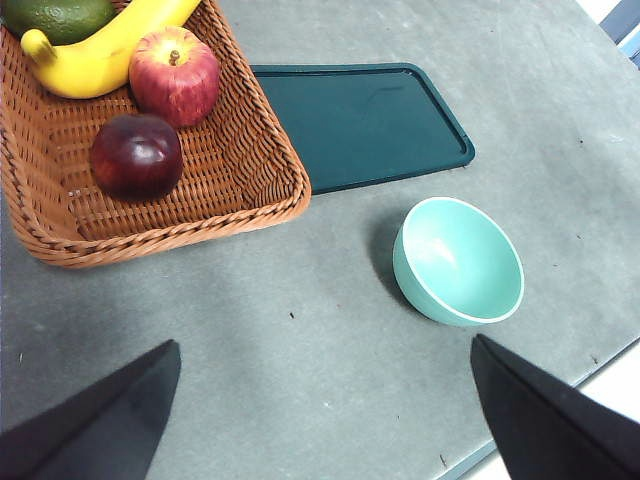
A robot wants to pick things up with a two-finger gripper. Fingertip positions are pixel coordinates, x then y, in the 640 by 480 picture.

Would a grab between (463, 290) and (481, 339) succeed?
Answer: Yes

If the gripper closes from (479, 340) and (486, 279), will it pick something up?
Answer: No

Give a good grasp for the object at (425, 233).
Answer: [[460, 290], [497, 336]]

